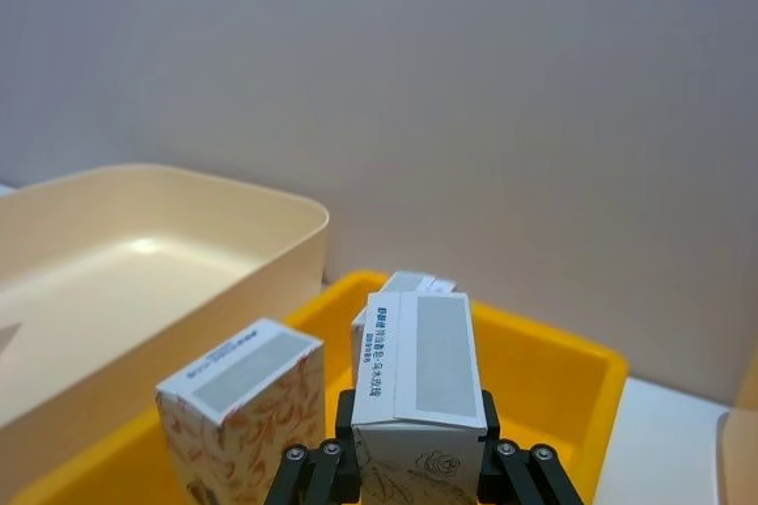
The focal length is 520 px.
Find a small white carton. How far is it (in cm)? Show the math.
Position in the image: (418, 408)
Edge pixels: (355, 405), (482, 400)
Span in pixels = sqrt((482 - 355)^2 + (405 - 400)^2) = 127 px
True span ≈ 3.5 cm
Depth = focal length * true span / span in pixels = 520 * 3.5 / 127 = 14.3 cm
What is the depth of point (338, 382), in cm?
34.8
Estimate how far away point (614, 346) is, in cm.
38.9
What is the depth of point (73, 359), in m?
0.363
